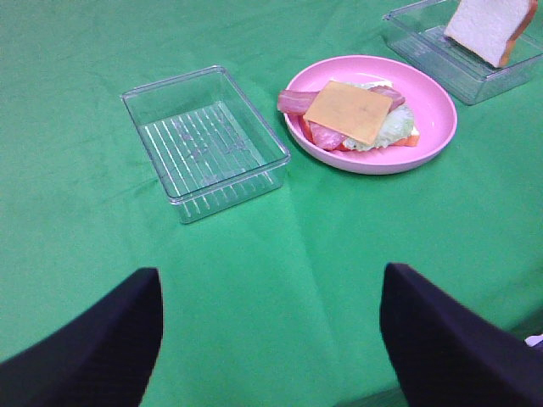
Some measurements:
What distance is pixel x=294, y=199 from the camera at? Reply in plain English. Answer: About 0.456 m.
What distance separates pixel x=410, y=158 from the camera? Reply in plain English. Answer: It's about 0.490 m away.
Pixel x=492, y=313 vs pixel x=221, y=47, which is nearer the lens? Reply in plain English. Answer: pixel x=492, y=313
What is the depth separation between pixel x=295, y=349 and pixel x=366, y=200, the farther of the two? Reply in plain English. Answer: Pixel x=366, y=200 sits 0.104 m further back.
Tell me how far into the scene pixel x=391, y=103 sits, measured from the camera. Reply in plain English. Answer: Around 0.497 m.
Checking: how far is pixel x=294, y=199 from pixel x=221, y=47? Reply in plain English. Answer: Roughly 0.324 m in a straight line.
